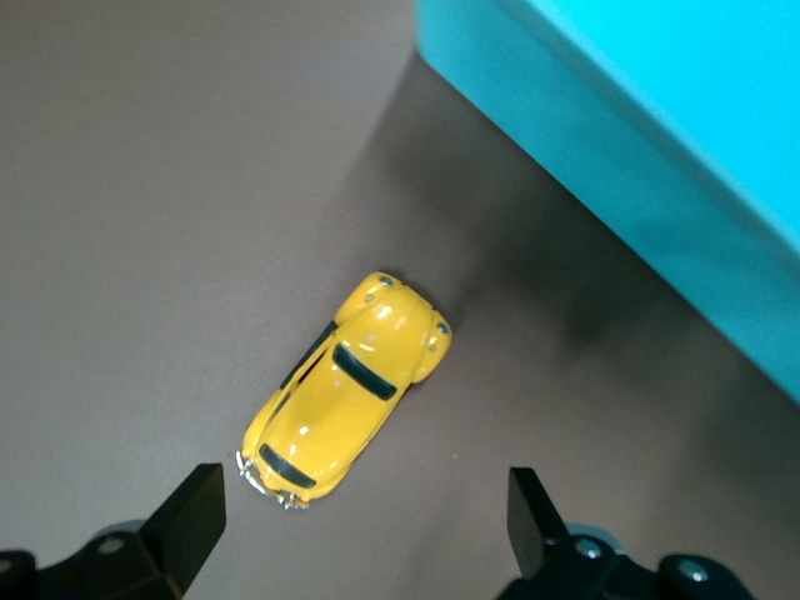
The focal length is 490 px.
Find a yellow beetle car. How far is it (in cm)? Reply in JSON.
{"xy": [388, 338], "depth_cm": 19.8}
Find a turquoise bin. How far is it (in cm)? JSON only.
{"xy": [656, 106], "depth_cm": 11.9}
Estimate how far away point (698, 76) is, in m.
0.22
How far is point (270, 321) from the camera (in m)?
0.22
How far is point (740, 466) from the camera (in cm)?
23.0
